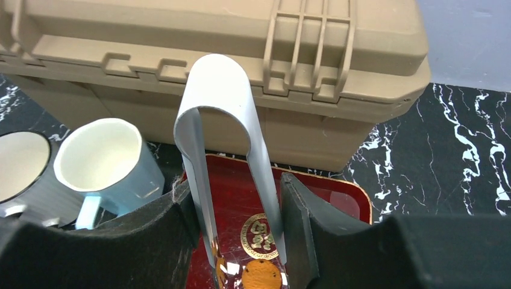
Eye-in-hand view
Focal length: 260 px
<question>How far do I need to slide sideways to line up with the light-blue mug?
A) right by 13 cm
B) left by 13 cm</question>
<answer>B</answer>
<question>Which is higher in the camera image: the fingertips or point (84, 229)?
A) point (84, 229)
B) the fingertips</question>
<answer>B</answer>
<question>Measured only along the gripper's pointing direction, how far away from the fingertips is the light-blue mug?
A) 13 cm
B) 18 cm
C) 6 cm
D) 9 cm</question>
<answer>C</answer>
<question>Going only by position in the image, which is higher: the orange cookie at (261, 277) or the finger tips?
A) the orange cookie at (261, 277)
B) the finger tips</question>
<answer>B</answer>
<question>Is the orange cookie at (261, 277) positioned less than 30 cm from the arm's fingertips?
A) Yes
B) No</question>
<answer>A</answer>
